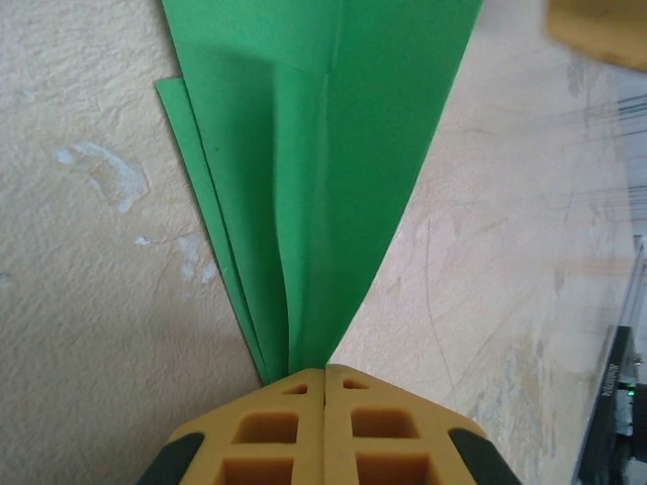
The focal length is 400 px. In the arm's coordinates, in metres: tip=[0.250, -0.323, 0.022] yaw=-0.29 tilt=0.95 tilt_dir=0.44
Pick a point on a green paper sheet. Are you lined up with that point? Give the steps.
Green paper sheet: at (317, 96)
Going straight down, the gripper lands at: (303, 379)
Gap right in the image ≈ -0.002 m
Gap up in the image ≈ 0.072 m
Image right, in the arm's axes = (cos(yaw), sin(yaw)) = (cos(-0.29), sin(-0.29)) = (0.958, -0.286)
Image up, in the arm's axes = (-sin(yaw), cos(yaw)) = (0.286, 0.958)
Move = gap right × image right + gap up × image up = -0.002 × (0.958, -0.286) + 0.072 × (0.286, 0.958) = (0.019, 0.070) m
Goal = tip + move = (0.250, -0.323) + (0.019, 0.070) = (0.269, -0.253) m
Length of the move = √(0.019² + 0.070²) = 0.073 m
Lined up (within 0.02 m)? 0.073 ≥ 0.02, so no
